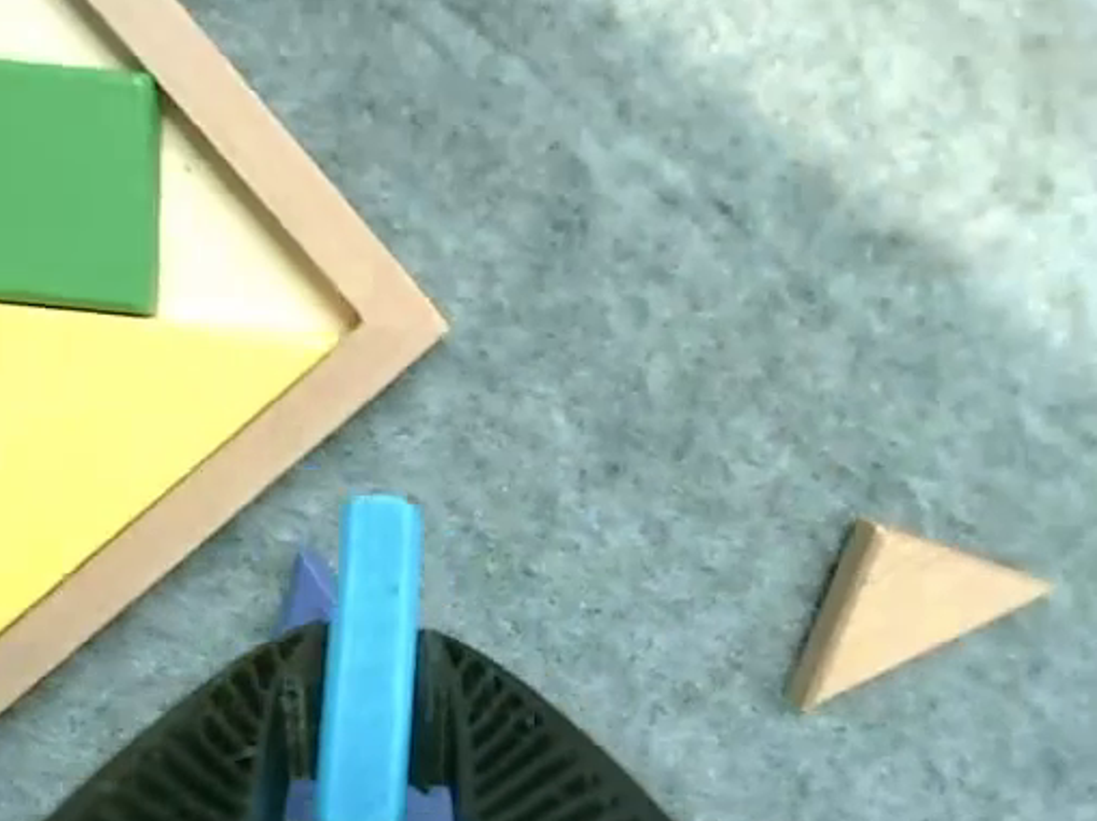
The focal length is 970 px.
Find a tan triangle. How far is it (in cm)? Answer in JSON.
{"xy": [899, 604], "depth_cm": 16.4}
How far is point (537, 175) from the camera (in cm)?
15.8
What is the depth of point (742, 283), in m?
0.162
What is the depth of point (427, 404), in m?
0.165
